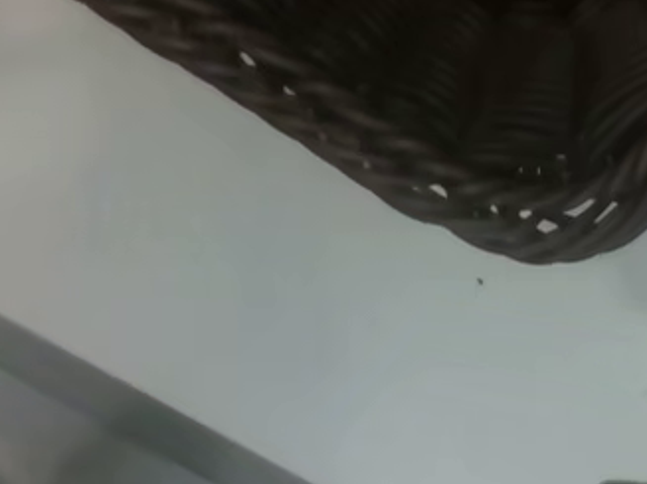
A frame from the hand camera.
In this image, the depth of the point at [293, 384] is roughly 37 cm.
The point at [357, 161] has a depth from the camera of 25 cm.
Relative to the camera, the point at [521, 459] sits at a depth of 36 cm.
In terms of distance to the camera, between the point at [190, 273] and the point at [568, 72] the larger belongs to the point at [190, 273].
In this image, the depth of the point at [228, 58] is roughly 25 cm.
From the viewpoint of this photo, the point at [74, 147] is 37 cm away.
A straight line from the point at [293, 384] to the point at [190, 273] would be 5 cm long.
